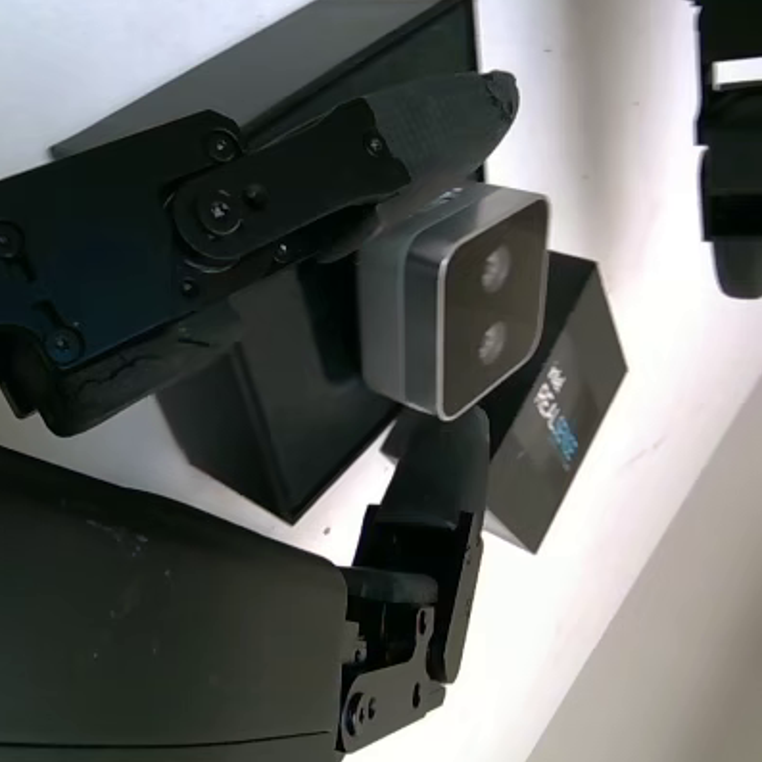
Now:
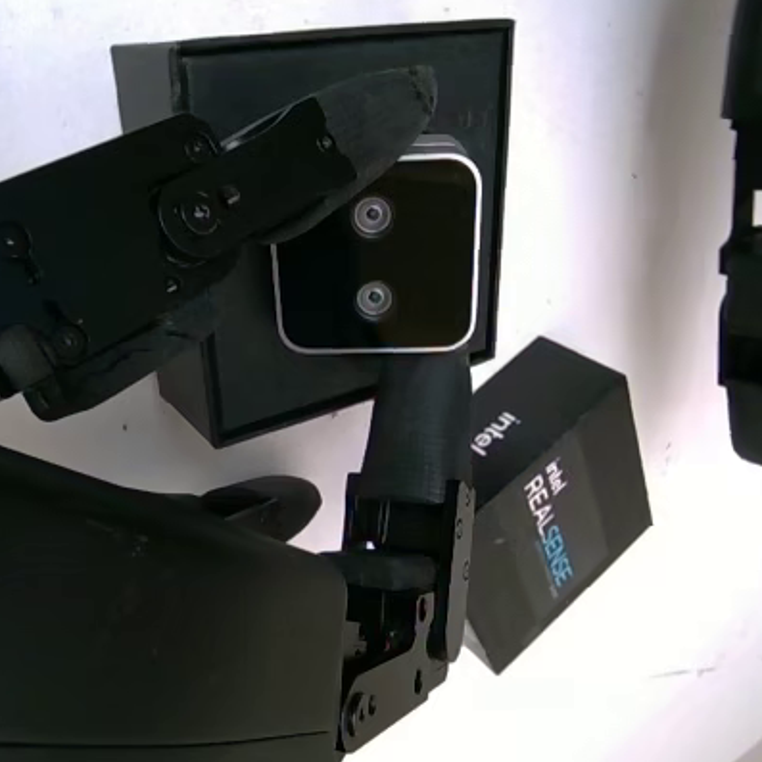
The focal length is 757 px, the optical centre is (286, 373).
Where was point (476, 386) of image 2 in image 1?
hidden
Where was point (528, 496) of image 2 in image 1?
[538, 405]
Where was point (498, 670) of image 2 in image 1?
[531, 551]
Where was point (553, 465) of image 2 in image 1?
[553, 369]
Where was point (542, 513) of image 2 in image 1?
[550, 412]
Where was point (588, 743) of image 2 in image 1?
[583, 544]
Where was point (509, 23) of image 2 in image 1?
out of view
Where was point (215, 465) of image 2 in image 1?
hidden
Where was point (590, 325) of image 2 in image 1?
hidden
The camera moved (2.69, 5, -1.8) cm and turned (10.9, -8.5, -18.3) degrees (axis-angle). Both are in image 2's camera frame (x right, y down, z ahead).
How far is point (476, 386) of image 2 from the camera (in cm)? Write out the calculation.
Same point in image 1: hidden, so can't triangulate
Depth by eye ≈ 28.2 cm
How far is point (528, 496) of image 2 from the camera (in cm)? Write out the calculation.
Same point in image 1: (538, 405)
Lens distortion: small
Corrected for the turn = (538, 405) rotated by (-10.9, 8.5, 18.3) degrees = (631, 663)
Shift in y = 663 − 496 = 167 px
Pixels from centre = 663 − 373 = 290 px
Depth = (focal length × move down − pixels from centre × move ahead) / shift = (757 × 5 − 290 × (-1.8)) / 167 = (3785 − (-522)) / 167 = 4307 / 167 = 25.8 cm
